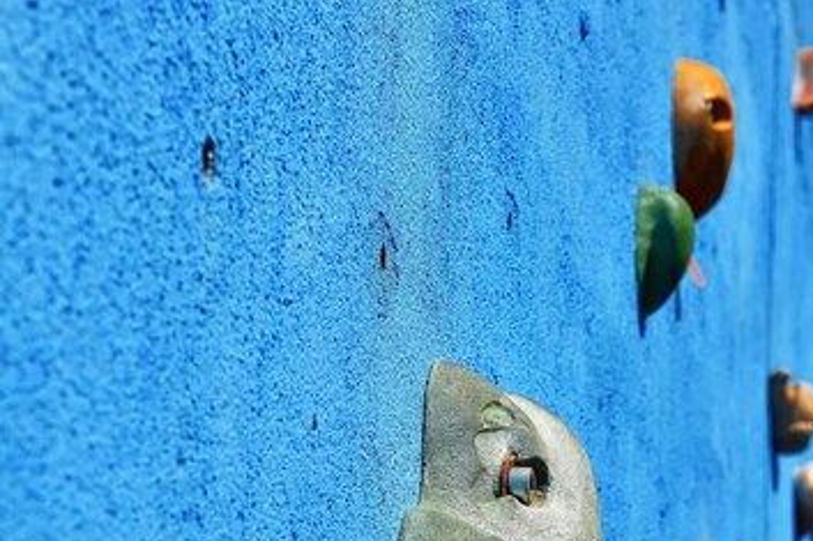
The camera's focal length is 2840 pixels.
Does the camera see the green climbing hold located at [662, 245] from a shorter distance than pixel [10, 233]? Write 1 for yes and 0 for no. 0
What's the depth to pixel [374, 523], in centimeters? 110cm.
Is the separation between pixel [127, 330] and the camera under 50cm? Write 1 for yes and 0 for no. 0
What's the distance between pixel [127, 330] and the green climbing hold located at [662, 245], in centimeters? 76cm.
